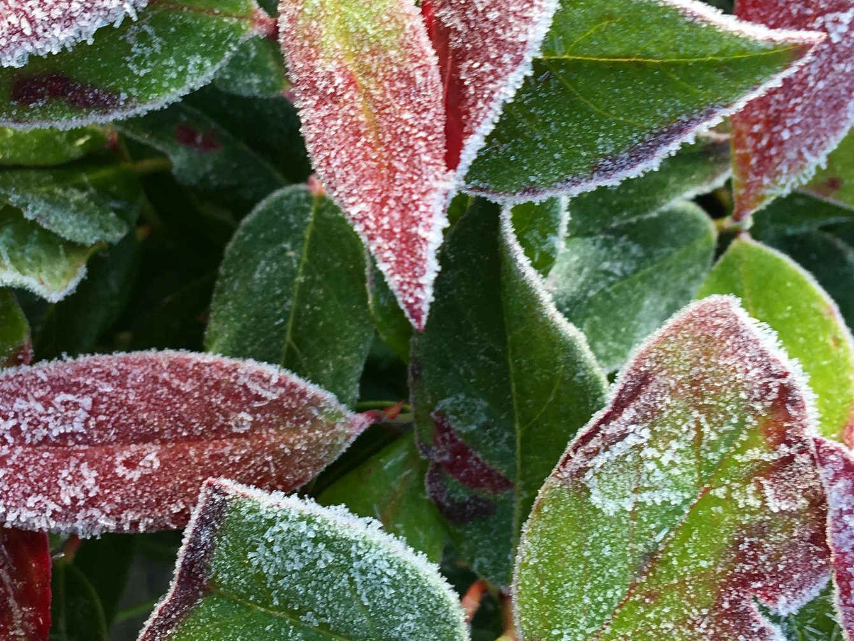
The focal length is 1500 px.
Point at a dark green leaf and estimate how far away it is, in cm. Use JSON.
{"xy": [294, 291], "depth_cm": 23.7}
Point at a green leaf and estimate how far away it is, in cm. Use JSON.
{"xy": [493, 388], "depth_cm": 21.1}
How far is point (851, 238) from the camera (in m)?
0.28
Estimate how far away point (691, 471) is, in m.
0.19
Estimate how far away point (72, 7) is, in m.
0.18
